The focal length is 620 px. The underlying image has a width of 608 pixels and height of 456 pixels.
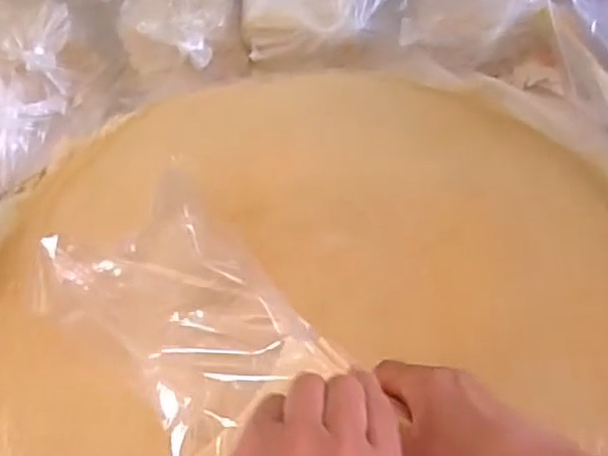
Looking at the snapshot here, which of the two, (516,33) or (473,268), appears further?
(516,33)

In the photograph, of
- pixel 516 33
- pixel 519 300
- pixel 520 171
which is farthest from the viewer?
pixel 516 33

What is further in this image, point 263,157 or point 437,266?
point 263,157

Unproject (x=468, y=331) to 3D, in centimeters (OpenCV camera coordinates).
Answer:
(12.5, 7.8, 47.9)

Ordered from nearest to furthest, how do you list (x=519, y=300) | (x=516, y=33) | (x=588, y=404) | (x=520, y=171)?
(x=588, y=404) → (x=519, y=300) → (x=520, y=171) → (x=516, y=33)

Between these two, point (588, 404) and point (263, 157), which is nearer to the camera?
point (588, 404)

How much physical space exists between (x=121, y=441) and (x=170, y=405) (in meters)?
0.04

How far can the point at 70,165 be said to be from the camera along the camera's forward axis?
2.100 ft

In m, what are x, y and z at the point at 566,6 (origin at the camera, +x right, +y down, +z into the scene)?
(0.274, -0.232, 0.638)

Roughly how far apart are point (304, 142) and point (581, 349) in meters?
0.32

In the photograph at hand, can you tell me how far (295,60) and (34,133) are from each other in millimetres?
309

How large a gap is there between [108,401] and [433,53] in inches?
20.02

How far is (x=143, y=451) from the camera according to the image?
425mm

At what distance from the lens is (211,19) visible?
2.275 ft

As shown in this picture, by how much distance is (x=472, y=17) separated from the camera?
2.255 ft

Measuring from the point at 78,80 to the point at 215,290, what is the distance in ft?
1.40

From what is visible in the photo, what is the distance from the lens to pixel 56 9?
70.1cm

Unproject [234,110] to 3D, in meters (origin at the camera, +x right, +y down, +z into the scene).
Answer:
(-0.077, -0.131, 0.681)

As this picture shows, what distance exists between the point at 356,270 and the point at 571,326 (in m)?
0.17

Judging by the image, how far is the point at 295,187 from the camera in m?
0.58

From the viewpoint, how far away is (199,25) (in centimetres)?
68.9

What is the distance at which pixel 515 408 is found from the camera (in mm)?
443

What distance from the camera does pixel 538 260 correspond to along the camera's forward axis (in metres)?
0.49
